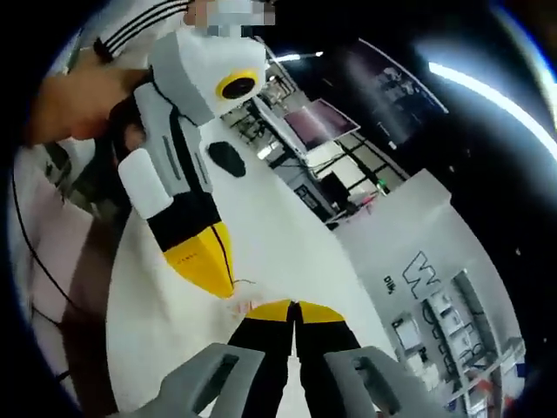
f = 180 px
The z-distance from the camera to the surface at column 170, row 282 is 4.9 inches.
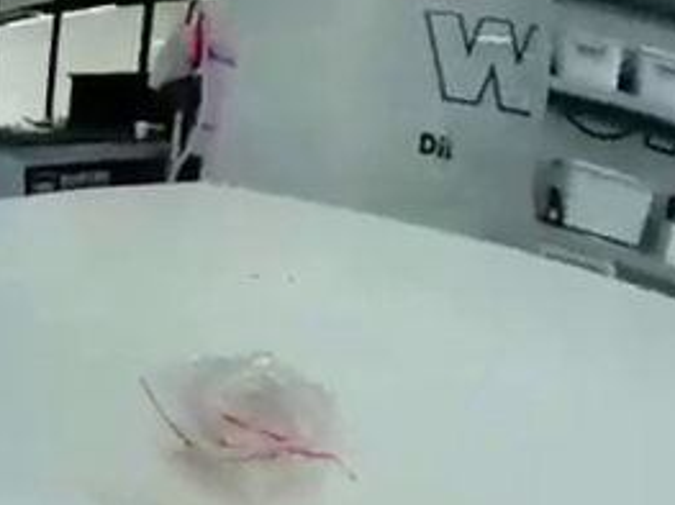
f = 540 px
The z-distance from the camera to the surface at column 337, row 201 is 112.2 inches.
